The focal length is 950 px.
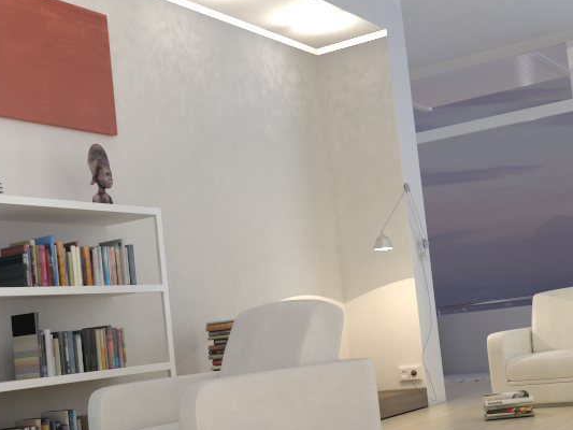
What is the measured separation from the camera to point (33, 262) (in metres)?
5.05

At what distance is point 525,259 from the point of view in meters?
14.7

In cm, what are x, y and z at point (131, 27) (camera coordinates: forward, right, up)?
(660, -104, 126)

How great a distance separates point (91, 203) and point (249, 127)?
241 cm

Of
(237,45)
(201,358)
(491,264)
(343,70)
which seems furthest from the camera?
(491,264)

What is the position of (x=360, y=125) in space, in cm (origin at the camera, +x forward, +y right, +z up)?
(833, 65, 78)

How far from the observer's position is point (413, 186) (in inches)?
323

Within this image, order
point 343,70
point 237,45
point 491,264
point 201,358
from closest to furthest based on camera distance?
point 201,358 → point 237,45 → point 343,70 → point 491,264

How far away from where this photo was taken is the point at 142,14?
6713 millimetres

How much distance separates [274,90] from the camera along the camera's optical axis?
7.94 metres

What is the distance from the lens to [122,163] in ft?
20.7

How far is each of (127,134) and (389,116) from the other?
8.69ft

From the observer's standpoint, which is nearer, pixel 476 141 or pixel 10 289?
pixel 10 289

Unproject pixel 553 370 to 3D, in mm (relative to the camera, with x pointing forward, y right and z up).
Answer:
(6657, 1903, -1108)

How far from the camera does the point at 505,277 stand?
14593mm

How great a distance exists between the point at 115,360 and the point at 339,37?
158 inches

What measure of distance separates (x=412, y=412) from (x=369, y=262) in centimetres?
138

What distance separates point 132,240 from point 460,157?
9351 mm

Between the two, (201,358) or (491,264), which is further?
(491,264)

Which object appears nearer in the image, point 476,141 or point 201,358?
point 201,358

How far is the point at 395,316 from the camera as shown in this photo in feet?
26.4

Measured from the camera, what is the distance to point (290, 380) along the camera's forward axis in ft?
11.9

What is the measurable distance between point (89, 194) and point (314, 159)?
2727mm
